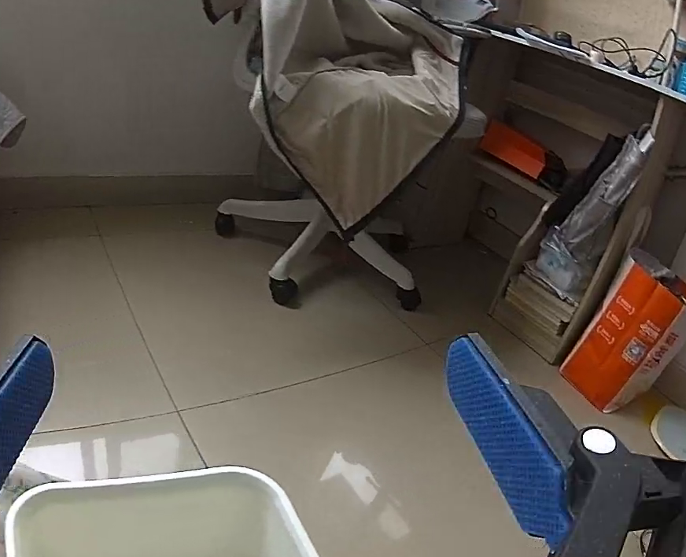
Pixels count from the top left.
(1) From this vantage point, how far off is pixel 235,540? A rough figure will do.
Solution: 40 centimetres
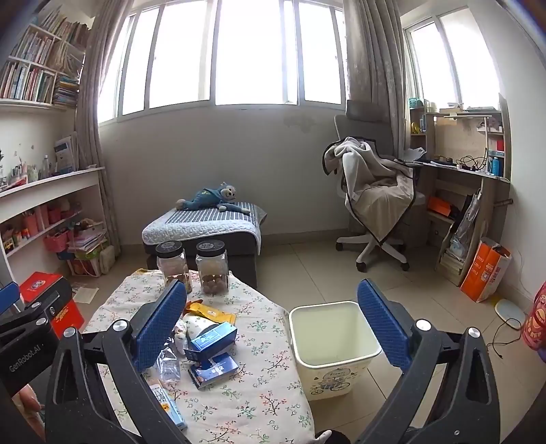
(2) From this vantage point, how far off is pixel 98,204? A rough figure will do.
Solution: 117 centimetres
